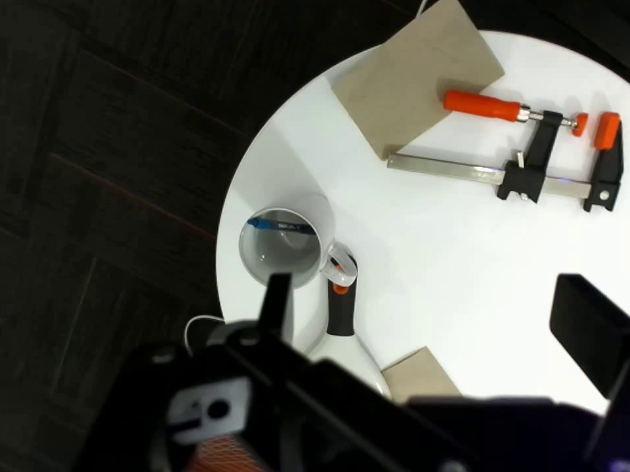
(1) Please report the distance between the lens and the round white counter near (464, 262). (Unit: cm)
Solution: I'd estimate 58.4 cm.
(2) Please report the distance between the lens and the blue pen near (281, 225). (Unit: cm)
Solution: I'd estimate 51.3 cm.
(3) Please report the distance between the lens and the white mug near (284, 255). (Unit: cm)
Solution: I'd estimate 55.9 cm.
(4) Please report the distance between the lens and the surface at (28, 335). (Unit: cm)
Solution: I'd estimate 159.1 cm.
(5) Please report the distance between the lens and the surface at (268, 260). (Unit: cm)
Solution: I'd estimate 53.4 cm.
(6) Please report the distance between the lens and the surface at (594, 216). (Unit: cm)
Solution: I'd estimate 54.2 cm.
